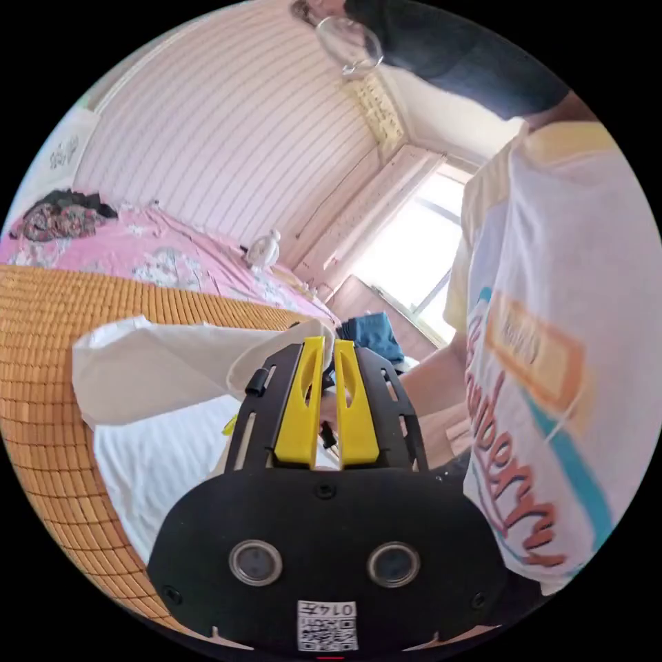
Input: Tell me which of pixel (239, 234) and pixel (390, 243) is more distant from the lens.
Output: pixel (390, 243)
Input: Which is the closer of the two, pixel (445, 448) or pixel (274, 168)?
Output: pixel (274, 168)
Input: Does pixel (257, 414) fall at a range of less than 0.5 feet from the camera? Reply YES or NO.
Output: YES
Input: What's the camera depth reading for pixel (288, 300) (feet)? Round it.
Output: about 4 feet
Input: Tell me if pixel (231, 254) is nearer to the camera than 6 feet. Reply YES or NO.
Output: YES
